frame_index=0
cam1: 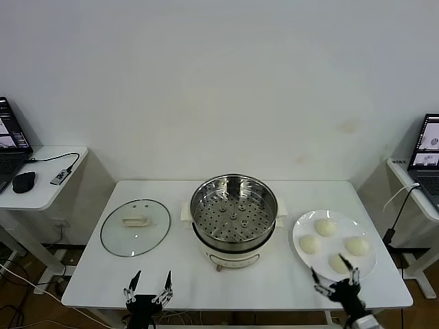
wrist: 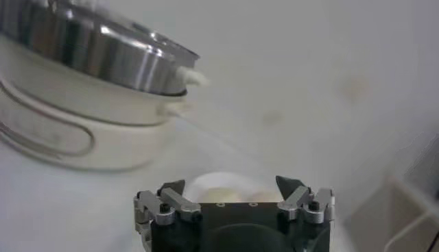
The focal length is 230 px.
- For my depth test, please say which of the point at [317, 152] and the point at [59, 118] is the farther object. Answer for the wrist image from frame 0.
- the point at [317, 152]
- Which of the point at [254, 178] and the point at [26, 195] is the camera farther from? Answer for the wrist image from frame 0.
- the point at [254, 178]
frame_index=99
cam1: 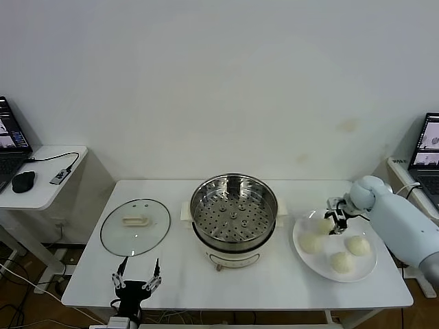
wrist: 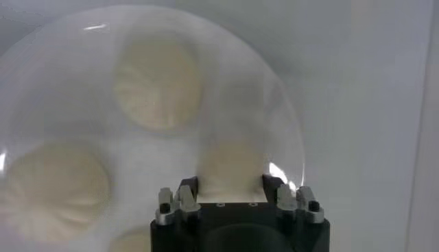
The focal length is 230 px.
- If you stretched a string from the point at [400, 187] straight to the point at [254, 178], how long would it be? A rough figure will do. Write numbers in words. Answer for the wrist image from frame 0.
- forty-two centimetres
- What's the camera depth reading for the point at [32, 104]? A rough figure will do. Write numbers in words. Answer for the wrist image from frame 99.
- nineteen centimetres
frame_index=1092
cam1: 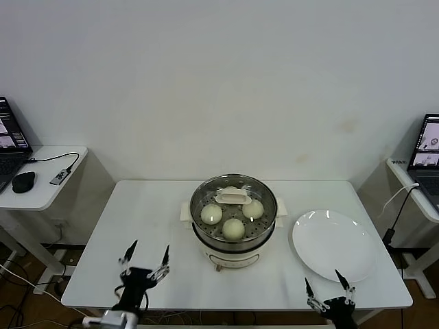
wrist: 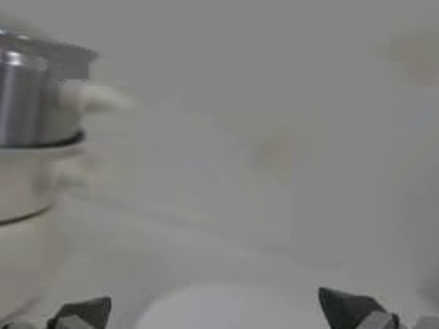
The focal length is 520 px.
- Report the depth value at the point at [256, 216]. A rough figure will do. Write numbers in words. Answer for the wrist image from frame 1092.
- seventy-six centimetres
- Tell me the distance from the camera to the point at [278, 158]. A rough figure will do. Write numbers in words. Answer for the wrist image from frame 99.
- twenty-five centimetres
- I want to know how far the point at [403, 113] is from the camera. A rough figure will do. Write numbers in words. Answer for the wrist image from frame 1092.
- seventy-four centimetres
